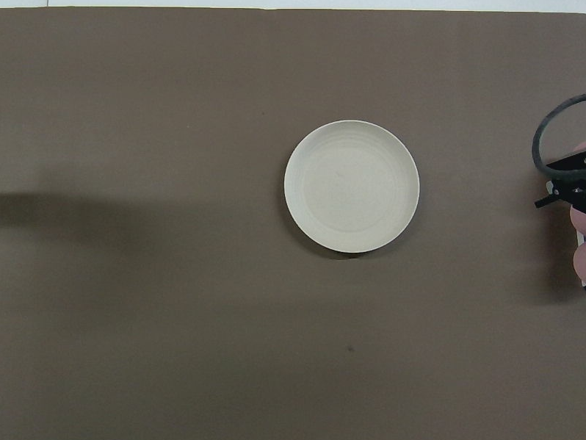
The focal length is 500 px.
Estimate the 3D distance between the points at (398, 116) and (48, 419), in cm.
77.6
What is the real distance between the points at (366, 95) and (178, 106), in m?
0.331
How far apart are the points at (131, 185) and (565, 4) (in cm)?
83.8
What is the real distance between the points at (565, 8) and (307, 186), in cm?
56.7
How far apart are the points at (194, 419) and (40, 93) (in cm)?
61.7
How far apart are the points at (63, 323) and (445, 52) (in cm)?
80.9
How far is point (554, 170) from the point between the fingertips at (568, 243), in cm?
8.8
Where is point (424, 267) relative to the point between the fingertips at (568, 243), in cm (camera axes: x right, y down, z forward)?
-2.3, 5.5, 35.4
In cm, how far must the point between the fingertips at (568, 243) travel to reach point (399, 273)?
36.4
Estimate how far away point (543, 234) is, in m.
0.851
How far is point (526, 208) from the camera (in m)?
0.855
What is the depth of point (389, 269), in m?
0.849
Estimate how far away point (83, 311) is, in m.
0.842
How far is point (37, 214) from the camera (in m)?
0.850
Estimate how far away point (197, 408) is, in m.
0.820
